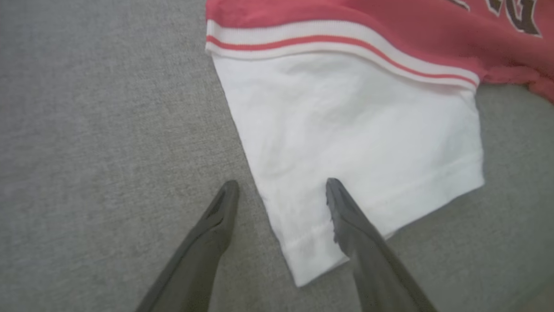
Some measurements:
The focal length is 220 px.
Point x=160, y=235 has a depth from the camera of 8.8 cm.
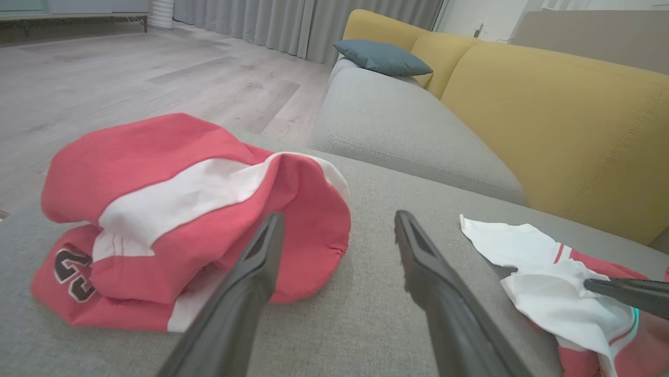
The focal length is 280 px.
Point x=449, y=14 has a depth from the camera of 280.1 cm.
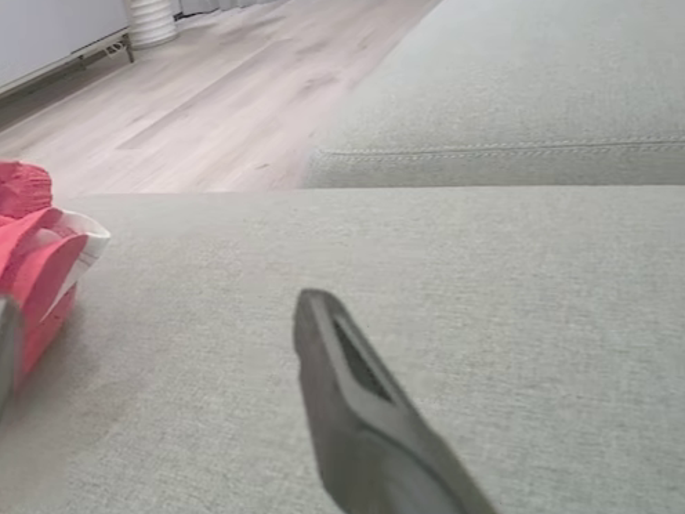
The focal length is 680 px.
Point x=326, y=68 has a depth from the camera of 232.0 cm.
